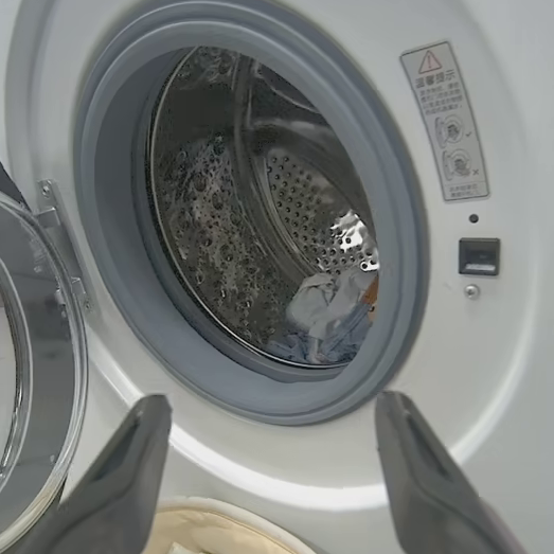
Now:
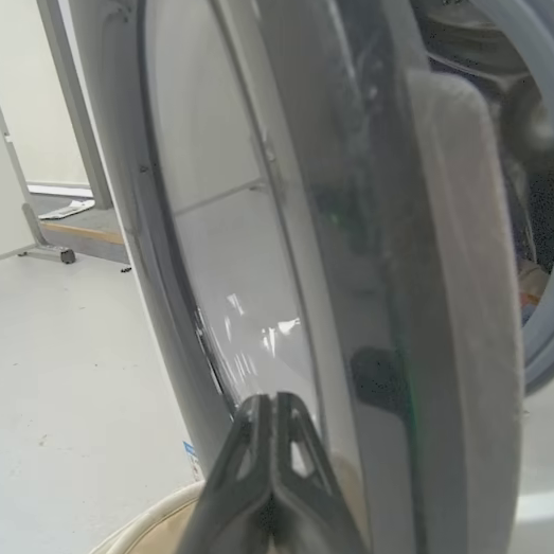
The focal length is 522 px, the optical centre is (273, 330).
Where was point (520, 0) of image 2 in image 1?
[316, 73]
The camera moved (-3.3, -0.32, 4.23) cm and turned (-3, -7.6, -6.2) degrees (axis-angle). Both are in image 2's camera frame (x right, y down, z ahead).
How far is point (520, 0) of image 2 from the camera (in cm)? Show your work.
Match in image 1: (316, 73)
Lens distortion: too large to triangulate
Estimated depth ≈ 22.4 cm
